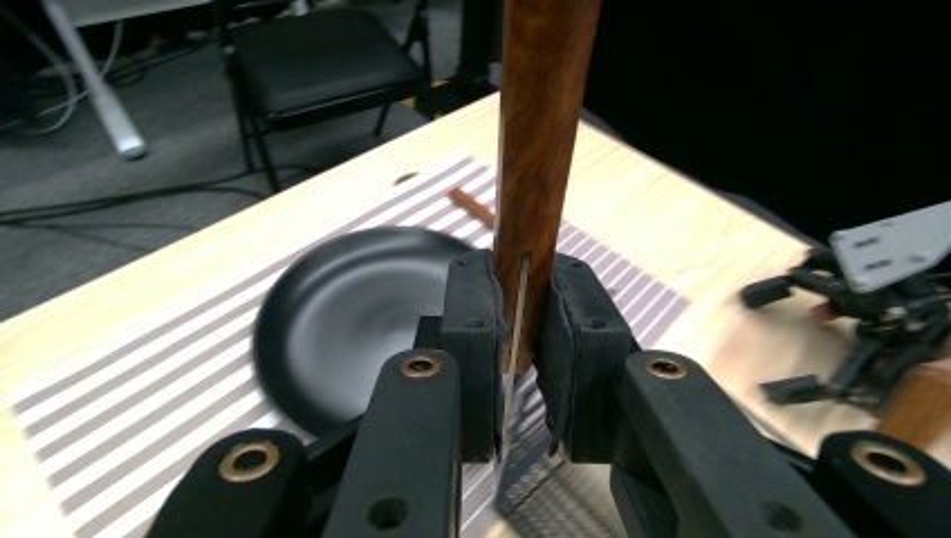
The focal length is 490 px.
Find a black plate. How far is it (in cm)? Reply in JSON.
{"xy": [337, 312], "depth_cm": 39.6}
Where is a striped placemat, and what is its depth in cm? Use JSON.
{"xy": [102, 438], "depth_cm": 32.6}
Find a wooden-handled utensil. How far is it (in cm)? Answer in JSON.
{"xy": [541, 135], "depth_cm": 7.2}
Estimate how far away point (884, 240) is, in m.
0.320
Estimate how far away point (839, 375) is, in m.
0.347
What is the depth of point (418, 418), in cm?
6.0
